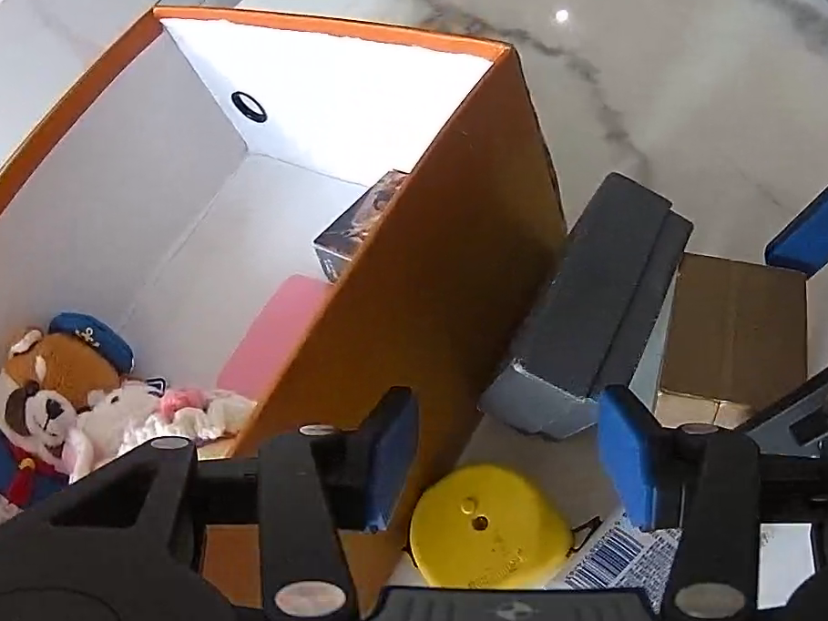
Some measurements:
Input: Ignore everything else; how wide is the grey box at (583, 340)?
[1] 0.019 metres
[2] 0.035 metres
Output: [2]
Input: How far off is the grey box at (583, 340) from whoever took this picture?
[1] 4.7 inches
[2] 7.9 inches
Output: [2]
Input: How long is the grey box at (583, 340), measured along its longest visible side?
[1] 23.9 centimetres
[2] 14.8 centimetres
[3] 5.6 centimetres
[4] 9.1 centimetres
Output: [4]
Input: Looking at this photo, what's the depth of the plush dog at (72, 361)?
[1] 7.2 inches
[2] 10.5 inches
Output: [2]
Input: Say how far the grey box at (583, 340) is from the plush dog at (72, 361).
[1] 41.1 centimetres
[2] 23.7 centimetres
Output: [2]
